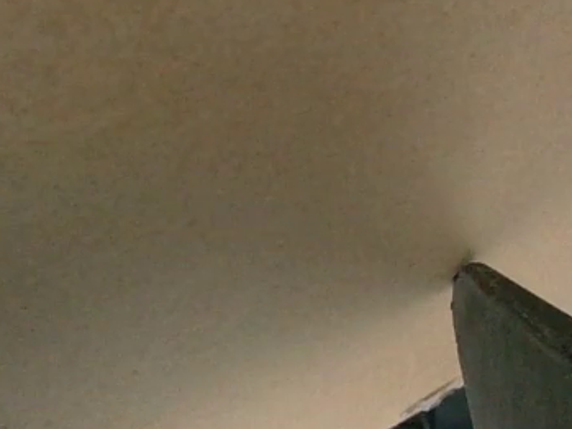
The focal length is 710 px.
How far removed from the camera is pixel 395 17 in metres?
0.07

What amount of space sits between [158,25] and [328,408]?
0.13 meters

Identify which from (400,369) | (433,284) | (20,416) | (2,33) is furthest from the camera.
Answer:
(400,369)

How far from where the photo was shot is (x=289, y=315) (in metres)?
0.12

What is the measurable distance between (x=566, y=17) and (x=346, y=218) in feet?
0.13

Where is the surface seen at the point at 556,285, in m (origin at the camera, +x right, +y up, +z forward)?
(0.081, -0.021, 0.214)

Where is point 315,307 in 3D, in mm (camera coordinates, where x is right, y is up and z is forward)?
(5, -15, 120)

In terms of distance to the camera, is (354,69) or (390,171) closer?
(354,69)

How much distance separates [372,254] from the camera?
11.6 cm

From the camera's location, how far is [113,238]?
76mm

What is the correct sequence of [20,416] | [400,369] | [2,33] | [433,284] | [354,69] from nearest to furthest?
[2,33] → [354,69] → [20,416] → [433,284] → [400,369]

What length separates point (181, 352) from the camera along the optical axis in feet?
0.35

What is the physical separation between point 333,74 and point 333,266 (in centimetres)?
4.3

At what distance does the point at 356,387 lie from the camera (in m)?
0.17

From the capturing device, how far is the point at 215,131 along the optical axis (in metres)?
0.07

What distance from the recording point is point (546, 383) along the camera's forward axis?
0.09m

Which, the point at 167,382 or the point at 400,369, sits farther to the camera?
the point at 400,369

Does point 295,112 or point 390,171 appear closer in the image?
point 295,112

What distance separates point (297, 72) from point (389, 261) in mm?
58

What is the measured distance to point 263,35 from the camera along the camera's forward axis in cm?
6.5

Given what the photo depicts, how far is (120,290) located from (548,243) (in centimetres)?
12.0

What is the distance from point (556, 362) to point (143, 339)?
0.05m

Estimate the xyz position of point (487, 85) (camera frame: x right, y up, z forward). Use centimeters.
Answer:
(2.7, 1.7, 9.4)
